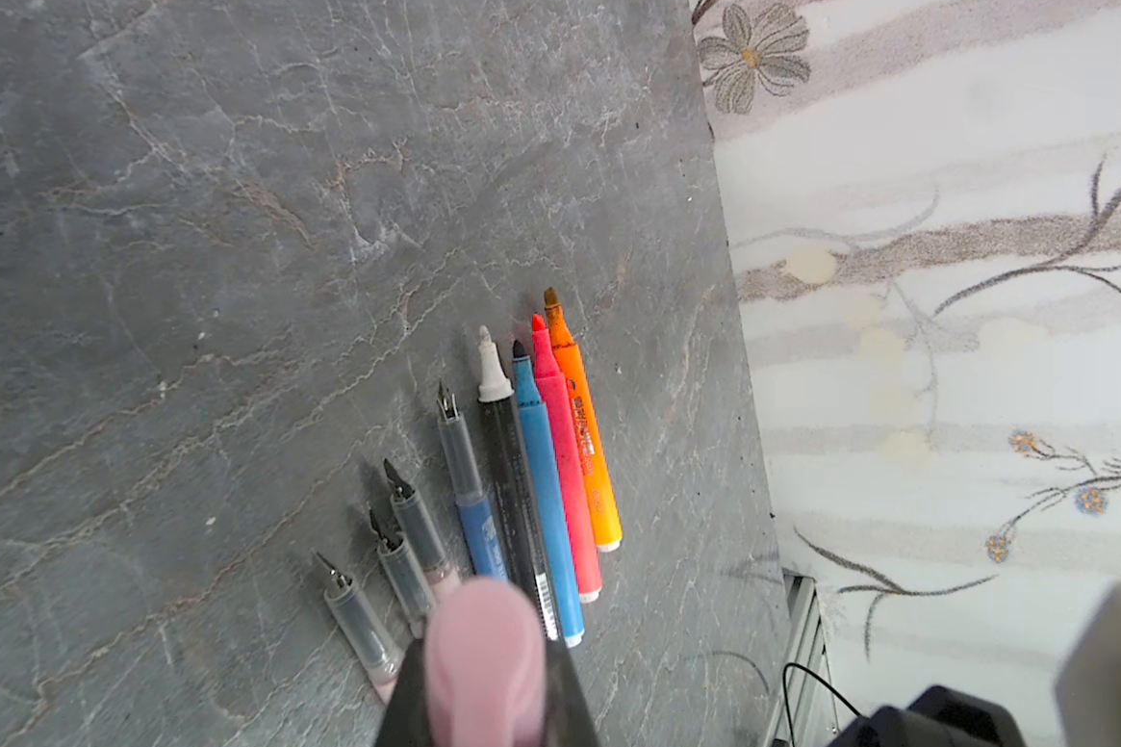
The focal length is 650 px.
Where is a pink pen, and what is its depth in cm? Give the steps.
Pixel: (485, 650)
Edges: (430, 730), (543, 730)
Apparent span = 543 - 430 = 113 px
Real span: about 1.2 cm
Distance = focal length * real span / apparent span = 650 * 1.2 / 113 = 6.9 cm
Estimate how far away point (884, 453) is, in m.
0.631
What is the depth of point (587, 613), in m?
0.302
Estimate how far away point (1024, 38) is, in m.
0.524
